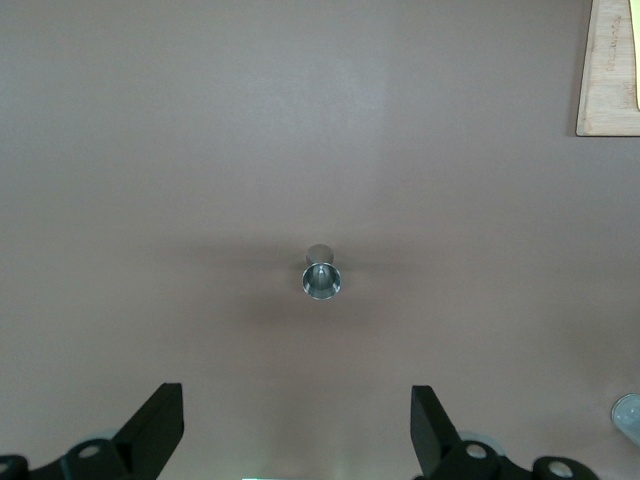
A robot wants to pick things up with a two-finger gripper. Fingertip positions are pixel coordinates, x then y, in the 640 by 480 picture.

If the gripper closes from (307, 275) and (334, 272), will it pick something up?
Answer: No

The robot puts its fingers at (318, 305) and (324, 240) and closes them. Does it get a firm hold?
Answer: Yes

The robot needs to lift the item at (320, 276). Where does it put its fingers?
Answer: [[295, 276], [346, 270]]

